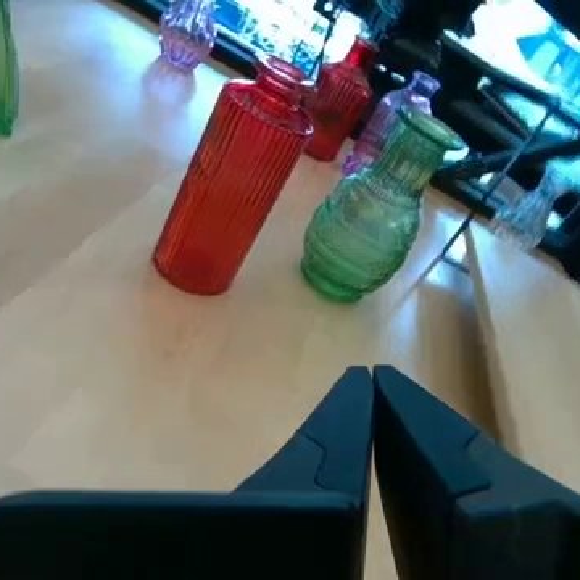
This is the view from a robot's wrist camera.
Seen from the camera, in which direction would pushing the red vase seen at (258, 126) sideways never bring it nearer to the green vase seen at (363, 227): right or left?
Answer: Left
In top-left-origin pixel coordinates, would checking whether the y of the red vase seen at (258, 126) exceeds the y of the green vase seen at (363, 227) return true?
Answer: No
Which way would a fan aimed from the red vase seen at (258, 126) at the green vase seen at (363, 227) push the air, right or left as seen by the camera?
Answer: Right
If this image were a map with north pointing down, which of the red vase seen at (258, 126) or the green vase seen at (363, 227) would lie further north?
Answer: The green vase
